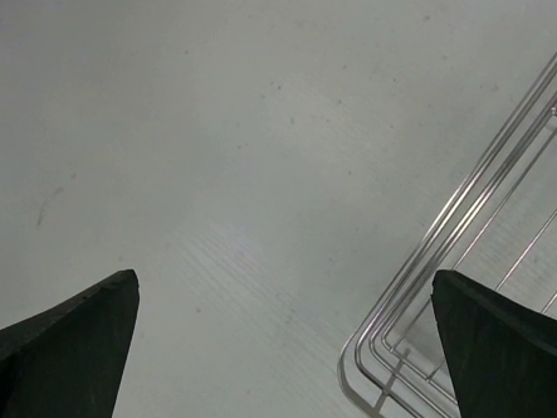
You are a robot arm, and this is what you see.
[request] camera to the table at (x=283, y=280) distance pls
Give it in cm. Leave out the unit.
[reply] 38.6
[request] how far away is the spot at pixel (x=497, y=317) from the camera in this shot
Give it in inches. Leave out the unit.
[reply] 4.0
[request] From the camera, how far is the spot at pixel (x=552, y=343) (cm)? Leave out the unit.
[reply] 8.7
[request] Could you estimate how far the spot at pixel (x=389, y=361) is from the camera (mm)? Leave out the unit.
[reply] 357
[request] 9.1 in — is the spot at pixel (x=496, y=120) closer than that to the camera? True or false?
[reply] False
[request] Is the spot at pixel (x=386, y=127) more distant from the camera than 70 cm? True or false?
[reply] False
